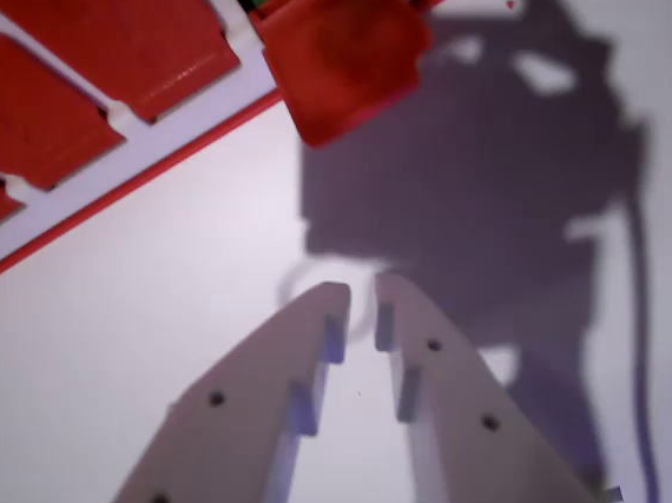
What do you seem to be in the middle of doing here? I seem to be holding an empty, nearly closed gripper over a clear patch of surface, perhaps getting ready to pick or place something.
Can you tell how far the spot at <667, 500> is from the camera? Its depth is about 13.9 centimetres.
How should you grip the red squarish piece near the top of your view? Gently, by two opposite sides.
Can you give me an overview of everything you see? My two pale gripper fingers point up from the bottom of the view over a plain whitish surface. At the top left there are red panels with a white strip along them, and a red squarish piece sits near the top middle. A large dark shadow falls across the right side.
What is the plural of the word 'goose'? The plural of 'goose' is 'geese'.
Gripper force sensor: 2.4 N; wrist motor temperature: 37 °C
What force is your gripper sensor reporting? My gripper force sensor is reporting 2.4 N.
